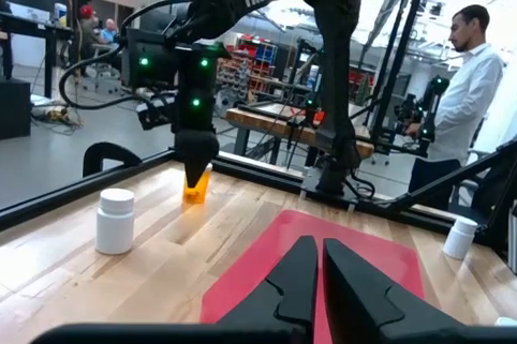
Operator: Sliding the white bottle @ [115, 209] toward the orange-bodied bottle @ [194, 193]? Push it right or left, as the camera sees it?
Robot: right
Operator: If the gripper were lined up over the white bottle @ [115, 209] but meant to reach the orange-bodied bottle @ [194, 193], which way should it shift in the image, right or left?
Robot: right
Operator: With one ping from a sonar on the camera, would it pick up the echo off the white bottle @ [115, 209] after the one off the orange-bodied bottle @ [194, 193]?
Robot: no
